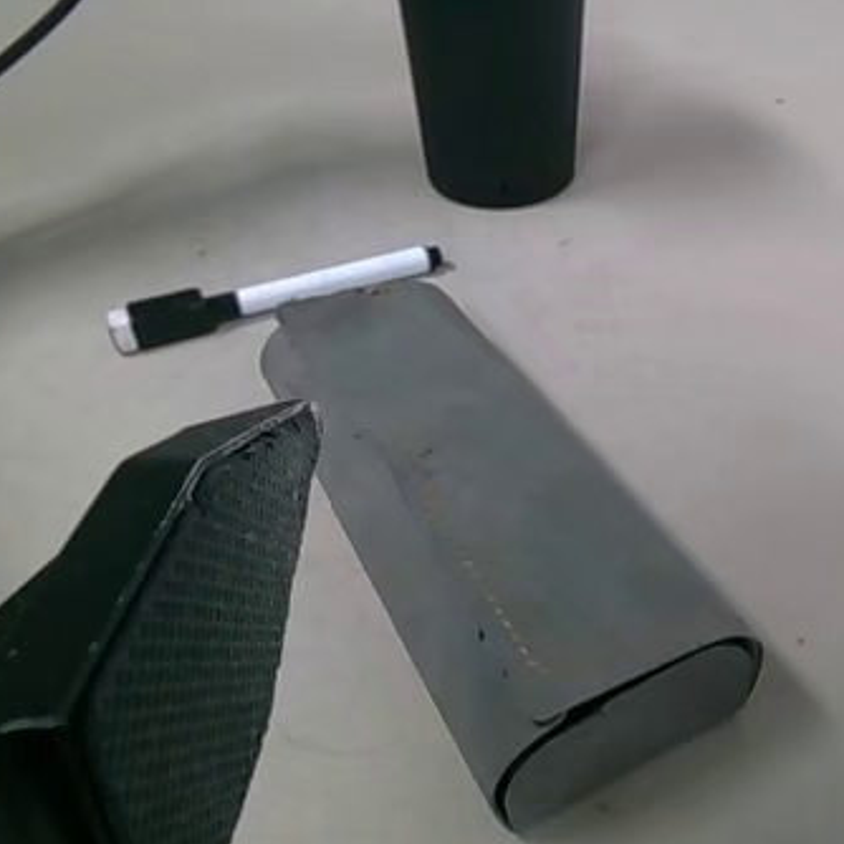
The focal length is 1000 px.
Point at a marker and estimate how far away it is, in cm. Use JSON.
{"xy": [173, 317], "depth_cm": 32.4}
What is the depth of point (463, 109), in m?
0.37
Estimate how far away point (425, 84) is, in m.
0.38
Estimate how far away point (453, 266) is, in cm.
36.0
